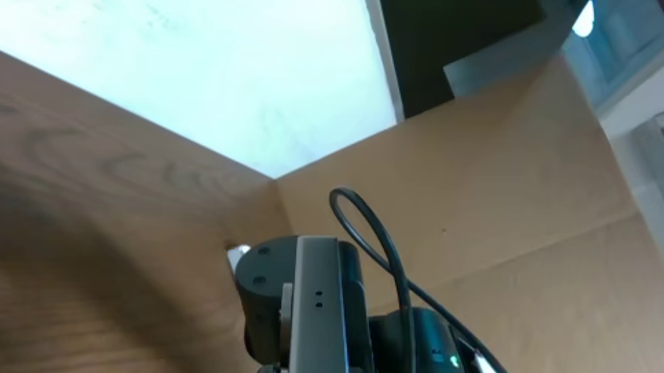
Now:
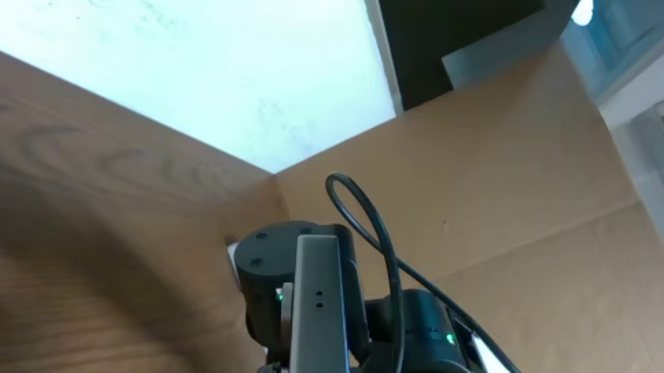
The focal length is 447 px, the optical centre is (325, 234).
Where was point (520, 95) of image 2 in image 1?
[521, 105]
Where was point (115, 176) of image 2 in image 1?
[117, 179]
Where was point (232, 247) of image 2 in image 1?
[233, 255]
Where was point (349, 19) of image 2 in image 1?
[352, 28]
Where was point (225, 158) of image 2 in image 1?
[226, 162]
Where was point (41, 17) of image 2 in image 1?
[47, 20]
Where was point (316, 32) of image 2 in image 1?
[319, 39]
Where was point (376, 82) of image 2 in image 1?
[378, 90]
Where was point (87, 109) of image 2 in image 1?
[90, 111]
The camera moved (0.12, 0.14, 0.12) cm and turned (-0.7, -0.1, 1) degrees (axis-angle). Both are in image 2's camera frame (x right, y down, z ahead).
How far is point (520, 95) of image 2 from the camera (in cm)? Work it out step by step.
Match in image 1: (521, 105)
Lens distortion: small
Without the rotation = (521, 105) rotated by (0.7, 0.1, -1) degrees = (520, 96)
Parallax in y = 96 - 95 = 1 px, too small to triangulate
Estimated depth ≈ 103.0 cm
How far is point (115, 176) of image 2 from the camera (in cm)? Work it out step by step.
Match in image 1: (117, 179)
Lens distortion: small
Without the rotation = (117, 179) rotated by (0.7, 0.1, -1) degrees = (117, 177)
Parallax in x = 117 - 115 = 2 px, too small to triangulate
Estimated depth ≈ 54.2 cm
